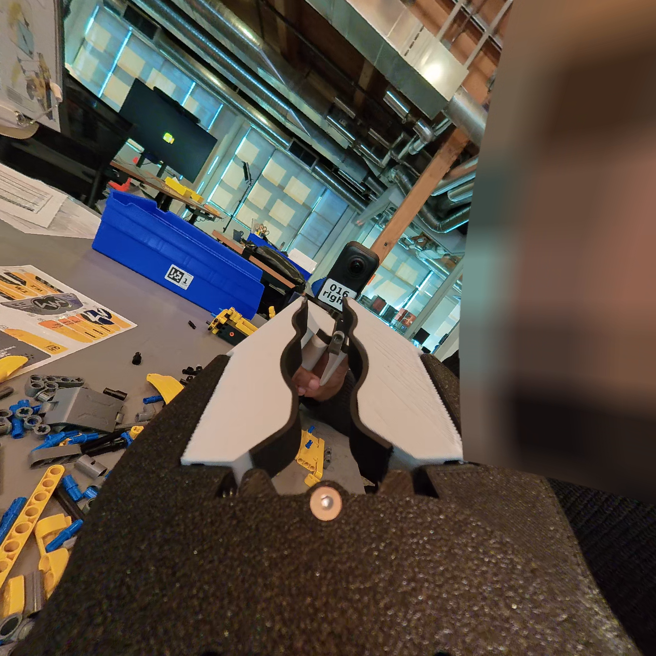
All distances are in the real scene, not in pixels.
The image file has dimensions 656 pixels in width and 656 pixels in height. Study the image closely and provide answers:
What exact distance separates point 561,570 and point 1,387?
0.29m

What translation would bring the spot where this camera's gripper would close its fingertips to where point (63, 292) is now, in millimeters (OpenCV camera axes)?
(-299, -26, 158)

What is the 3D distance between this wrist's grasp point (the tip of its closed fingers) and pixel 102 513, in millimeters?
120

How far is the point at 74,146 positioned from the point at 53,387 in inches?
83.51

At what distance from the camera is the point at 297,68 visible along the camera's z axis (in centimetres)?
422.0

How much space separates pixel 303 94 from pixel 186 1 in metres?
1.87

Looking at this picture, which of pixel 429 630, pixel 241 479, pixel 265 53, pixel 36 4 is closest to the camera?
pixel 429 630

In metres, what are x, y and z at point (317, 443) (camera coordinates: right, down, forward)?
(-0.013, 0.147, 0.352)

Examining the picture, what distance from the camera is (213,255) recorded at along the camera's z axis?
0.49 metres

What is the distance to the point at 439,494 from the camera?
5.7 centimetres

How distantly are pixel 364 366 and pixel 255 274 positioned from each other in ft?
2.20

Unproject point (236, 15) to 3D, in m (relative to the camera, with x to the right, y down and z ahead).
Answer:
(-1.239, -4.235, 3.730)

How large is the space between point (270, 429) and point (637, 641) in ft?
1.03

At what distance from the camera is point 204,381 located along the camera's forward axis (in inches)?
3.30

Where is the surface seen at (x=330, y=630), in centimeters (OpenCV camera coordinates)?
(0.0, 4.2, 3.8)

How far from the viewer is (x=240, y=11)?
3991mm

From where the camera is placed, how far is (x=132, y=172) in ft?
7.79

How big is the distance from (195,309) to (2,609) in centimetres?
43.4

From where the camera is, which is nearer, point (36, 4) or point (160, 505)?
point (160, 505)

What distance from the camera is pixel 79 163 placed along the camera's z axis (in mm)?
1626

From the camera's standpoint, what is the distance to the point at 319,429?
39.9 centimetres

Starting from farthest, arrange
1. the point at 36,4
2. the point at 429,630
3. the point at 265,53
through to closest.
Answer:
the point at 265,53
the point at 36,4
the point at 429,630

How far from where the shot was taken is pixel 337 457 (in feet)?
1.19

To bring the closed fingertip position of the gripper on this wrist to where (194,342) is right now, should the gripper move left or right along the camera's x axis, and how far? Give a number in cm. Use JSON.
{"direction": "left", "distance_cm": 19.2}

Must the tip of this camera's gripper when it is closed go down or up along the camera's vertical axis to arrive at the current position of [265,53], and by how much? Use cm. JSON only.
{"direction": "up", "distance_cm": 386.0}

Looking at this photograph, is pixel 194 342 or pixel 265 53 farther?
pixel 265 53

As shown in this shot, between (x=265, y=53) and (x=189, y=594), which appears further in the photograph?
(x=265, y=53)
